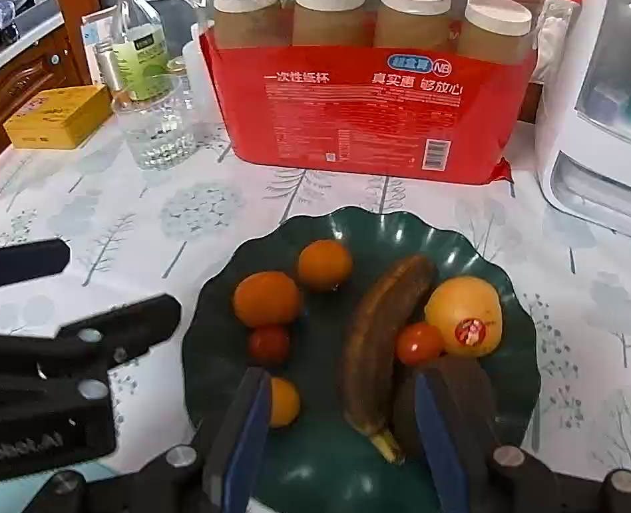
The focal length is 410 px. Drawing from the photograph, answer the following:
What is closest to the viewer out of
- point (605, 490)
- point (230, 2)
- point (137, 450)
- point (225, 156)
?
point (605, 490)

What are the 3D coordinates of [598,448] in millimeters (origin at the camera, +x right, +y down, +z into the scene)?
(198, 135, 213)

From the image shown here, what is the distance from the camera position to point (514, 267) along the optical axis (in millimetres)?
318

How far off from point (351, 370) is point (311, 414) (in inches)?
1.80

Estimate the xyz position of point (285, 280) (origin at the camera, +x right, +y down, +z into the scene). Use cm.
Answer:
(-2.0, 1.6, 27.2)

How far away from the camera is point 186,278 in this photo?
1.088 ft

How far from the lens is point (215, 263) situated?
0.339 meters

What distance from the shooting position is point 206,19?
0.294 m

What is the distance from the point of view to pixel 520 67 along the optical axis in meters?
0.271

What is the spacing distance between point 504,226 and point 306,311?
0.656ft

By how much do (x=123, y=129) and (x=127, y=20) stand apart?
0.173m

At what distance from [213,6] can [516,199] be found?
0.335m

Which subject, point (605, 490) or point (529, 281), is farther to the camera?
point (529, 281)

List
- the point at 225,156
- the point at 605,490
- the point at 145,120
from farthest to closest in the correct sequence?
the point at 225,156
the point at 145,120
the point at 605,490

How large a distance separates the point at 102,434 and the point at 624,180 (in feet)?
1.276

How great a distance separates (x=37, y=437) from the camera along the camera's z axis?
0.232 ft

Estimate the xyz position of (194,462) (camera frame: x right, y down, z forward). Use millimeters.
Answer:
(-26, 42, 74)

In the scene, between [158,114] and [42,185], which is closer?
[158,114]

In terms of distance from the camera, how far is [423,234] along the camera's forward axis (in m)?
0.318

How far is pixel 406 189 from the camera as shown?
1.264 ft

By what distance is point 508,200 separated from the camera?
0.371 meters

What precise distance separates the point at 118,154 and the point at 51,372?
439 mm

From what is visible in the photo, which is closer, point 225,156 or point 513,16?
point 513,16
